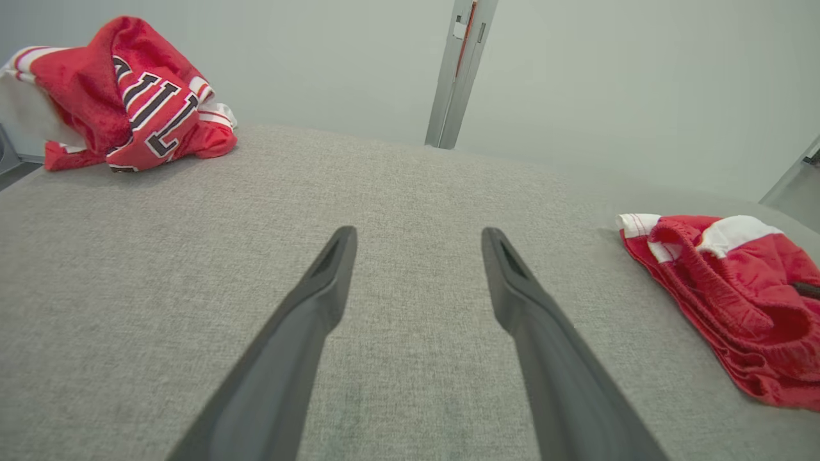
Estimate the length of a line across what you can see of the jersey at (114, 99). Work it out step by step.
Real size ~ 10.7 cm
Endpoints: (101, 28), (127, 171)
Size in the image = sqrt((127 - 101)**2 + (171 - 28)**2) = 145 px
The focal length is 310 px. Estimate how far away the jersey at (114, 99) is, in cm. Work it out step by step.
Distance from the camera = focal length * real size / size in the image = 310 * 10.7 / 145 = 22.9 cm
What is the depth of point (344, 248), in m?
0.09
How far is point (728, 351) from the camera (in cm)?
19.7
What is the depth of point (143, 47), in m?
0.25
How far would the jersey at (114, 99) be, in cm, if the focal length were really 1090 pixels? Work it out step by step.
Distance from the camera = focal length * real size / size in the image = 1090 * 10.7 / 145 = 80.4 cm
